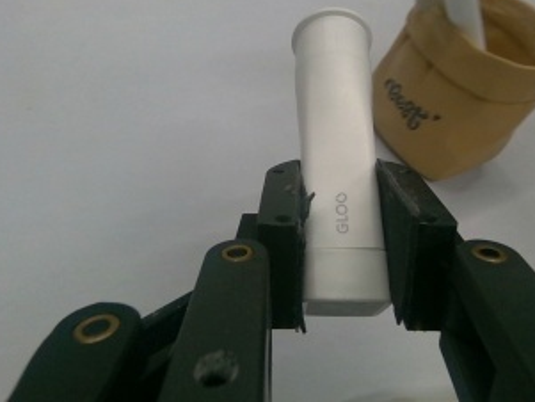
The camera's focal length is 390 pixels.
If the picture were mirrored top-to-bottom, would the tan fabric pouch then sit nearer the bottom edge than the white glue tube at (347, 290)?
=> yes
If you kept only the pixel columns with index above width / 2, would the tan fabric pouch still be visible?
=> yes
In a horizontally flipped copy of this photo, which side would the tan fabric pouch be on compared with the white glue tube, left or right?
=> left
If a sonar at the camera pinged, whose echo would come back first, the tan fabric pouch or the white glue tube?
=> the white glue tube
